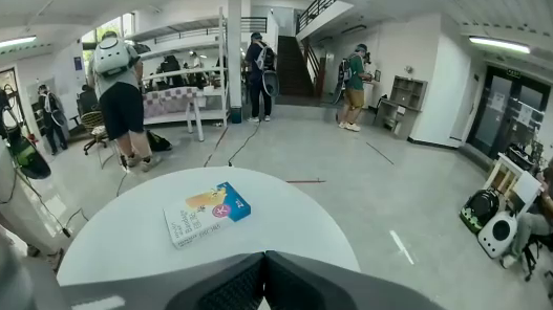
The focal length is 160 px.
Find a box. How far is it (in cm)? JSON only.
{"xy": [193, 218], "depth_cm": 23.0}
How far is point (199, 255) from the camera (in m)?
0.207
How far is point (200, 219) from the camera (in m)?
0.231
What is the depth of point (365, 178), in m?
1.504
